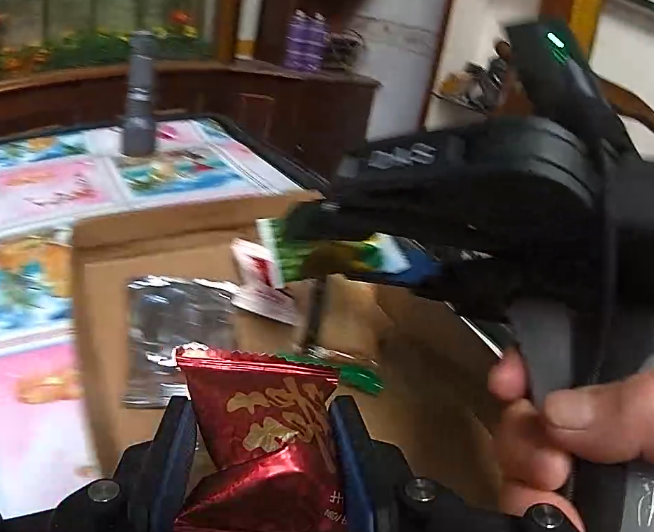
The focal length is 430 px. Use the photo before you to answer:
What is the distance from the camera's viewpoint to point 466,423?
23.2 centimetres

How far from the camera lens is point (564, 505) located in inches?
3.50

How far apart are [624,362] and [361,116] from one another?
5.524ft

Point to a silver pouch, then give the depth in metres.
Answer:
(179,335), 0.207 metres

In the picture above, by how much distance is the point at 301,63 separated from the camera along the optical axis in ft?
4.589

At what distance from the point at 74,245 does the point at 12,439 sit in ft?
0.451

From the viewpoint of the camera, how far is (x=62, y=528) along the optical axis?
5.5 cm

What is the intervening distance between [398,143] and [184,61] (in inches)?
53.20

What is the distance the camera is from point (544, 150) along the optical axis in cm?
9.5

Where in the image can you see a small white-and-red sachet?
(264, 285)

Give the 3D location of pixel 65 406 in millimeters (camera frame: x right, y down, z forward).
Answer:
(-132, 71, 181)

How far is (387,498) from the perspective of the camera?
7.7 cm

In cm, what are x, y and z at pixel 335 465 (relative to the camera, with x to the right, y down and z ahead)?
(0.3, 4.9, 10.0)

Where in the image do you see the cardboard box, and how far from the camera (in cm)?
[431,341], 27.4 cm

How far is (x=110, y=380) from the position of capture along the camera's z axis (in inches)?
7.92

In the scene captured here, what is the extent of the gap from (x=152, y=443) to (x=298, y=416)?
0.124 ft

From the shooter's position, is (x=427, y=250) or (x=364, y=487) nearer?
(x=364, y=487)

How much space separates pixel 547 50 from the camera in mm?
126

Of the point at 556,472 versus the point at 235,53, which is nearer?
the point at 556,472

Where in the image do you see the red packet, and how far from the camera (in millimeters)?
(264, 453), 97 millimeters

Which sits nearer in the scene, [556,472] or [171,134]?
[556,472]
